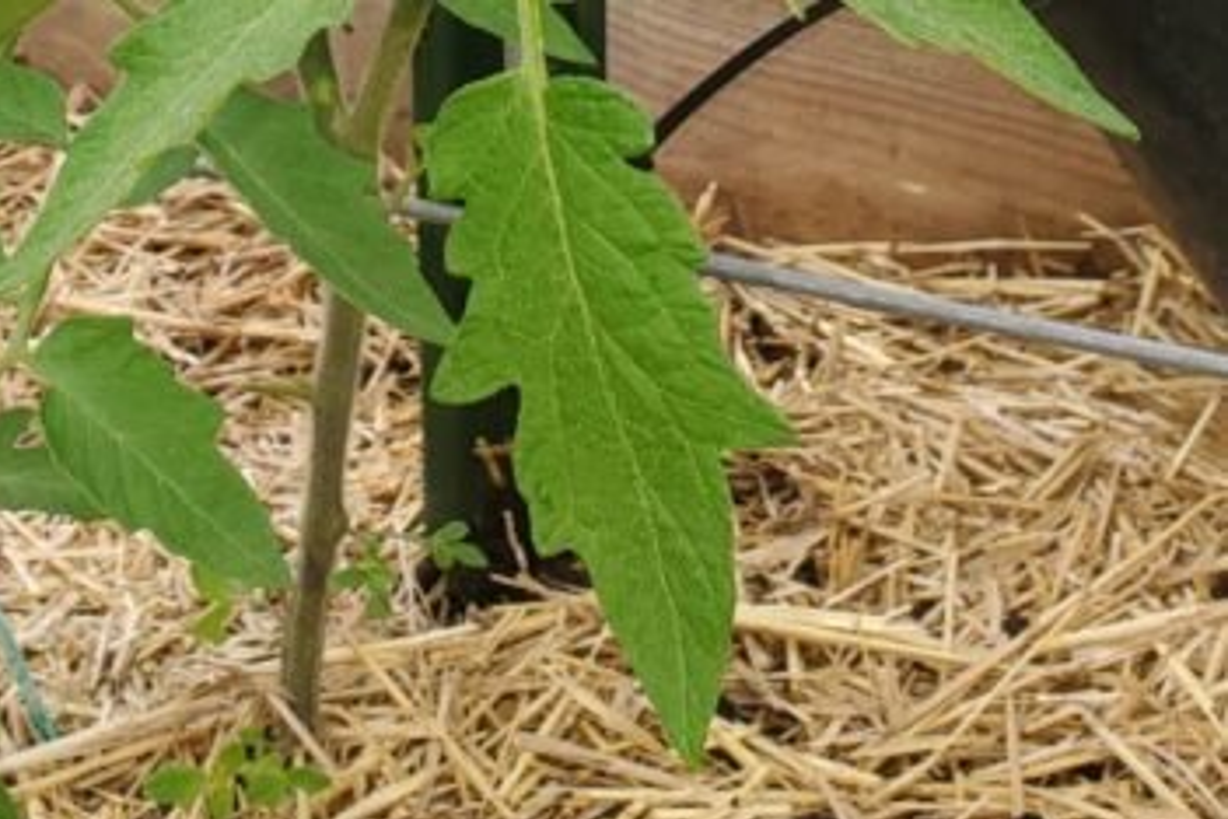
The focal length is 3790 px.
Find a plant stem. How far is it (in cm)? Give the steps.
Location: (323, 502)
Opposite edges: (299, 715), (344, 302)
Size in pixels = sqrt((344 - 299)**2 + (715 - 302)**2) = 415 px
Actual size ~ 9.2 cm
Distance = focal length * actual size / size in pixels = 3790 * 9.2 / 415 = 84.0 cm
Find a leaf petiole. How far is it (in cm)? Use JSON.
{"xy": [12, 348], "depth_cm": 73.9}
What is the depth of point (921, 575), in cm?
98.2
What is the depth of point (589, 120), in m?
0.592
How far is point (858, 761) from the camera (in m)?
0.906
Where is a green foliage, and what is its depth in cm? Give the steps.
Location: (603, 365)
Opposite edges: (512, 78), (694, 757)
Size in pixels = sqrt((694 - 512)**2 + (757 - 78)**2) = 703 px
Actual size ~ 10.8 cm
Distance = focal length * actual size / size in pixels = 3790 * 10.8 / 703 = 58.2 cm
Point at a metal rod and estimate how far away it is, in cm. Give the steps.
Location: (925, 306)
Opposite edges: (407, 208), (1226, 369)
Size in pixels = sqrt((1226 - 407)**2 + (369 - 208)**2) = 835 px
Actual size ~ 18.6 cm
Distance = focal length * actual size / size in pixels = 3790 * 18.6 / 835 = 84.4 cm
